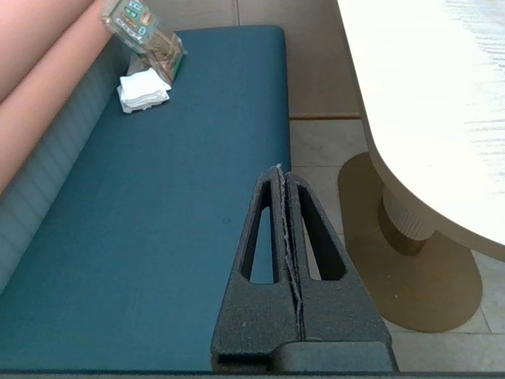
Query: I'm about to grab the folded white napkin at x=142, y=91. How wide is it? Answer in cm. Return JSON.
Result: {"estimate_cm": 14.6}
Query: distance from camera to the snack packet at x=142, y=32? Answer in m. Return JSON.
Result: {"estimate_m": 0.974}
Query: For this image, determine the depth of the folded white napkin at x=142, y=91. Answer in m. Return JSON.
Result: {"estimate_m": 0.947}
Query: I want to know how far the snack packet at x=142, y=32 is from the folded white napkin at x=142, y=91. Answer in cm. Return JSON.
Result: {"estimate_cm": 18.2}
